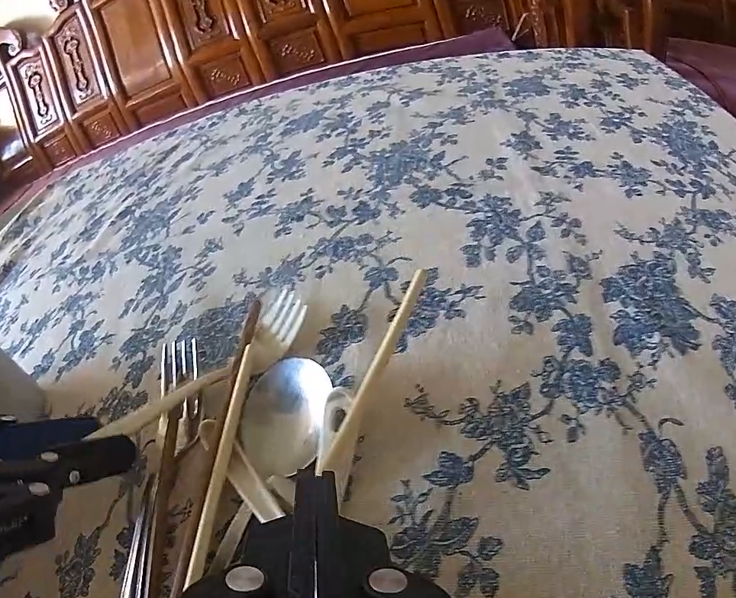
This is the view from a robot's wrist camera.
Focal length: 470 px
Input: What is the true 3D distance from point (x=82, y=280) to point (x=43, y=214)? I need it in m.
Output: Roughly 0.333 m
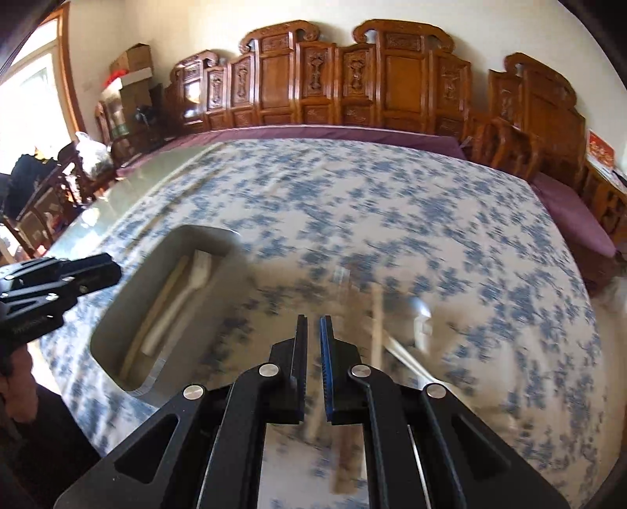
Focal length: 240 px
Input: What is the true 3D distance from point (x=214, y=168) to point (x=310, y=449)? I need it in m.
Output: Roughly 0.616 m
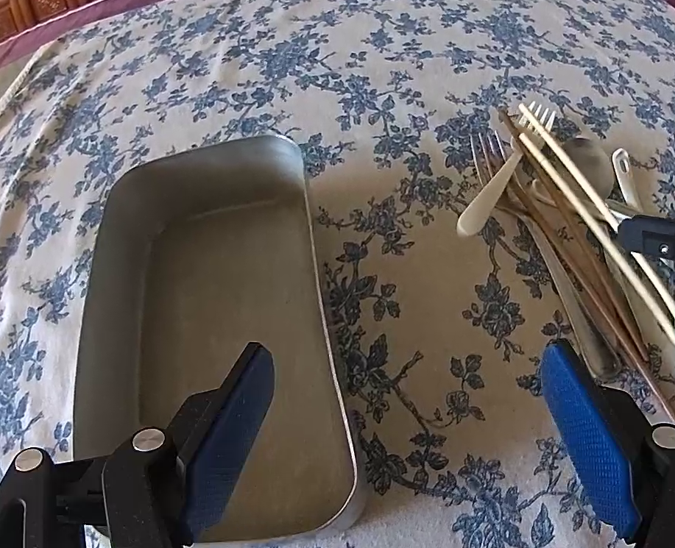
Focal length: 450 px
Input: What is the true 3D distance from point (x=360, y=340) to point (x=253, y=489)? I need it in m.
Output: Roughly 0.095 m
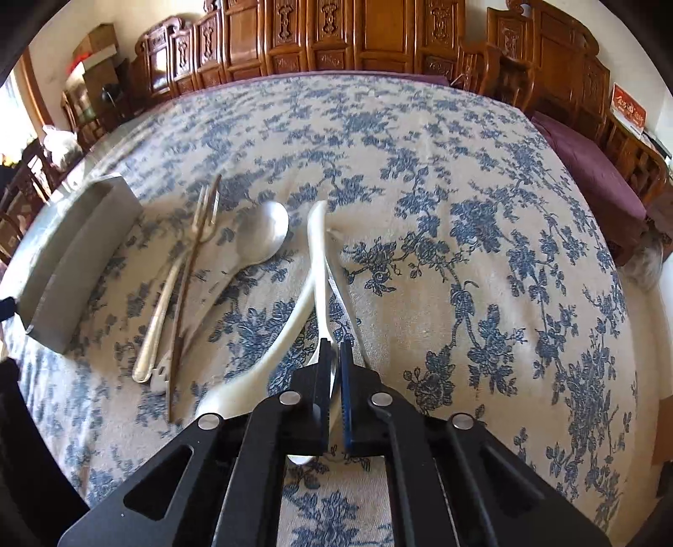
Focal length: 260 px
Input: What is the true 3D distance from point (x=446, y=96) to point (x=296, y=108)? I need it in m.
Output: Roughly 0.291 m
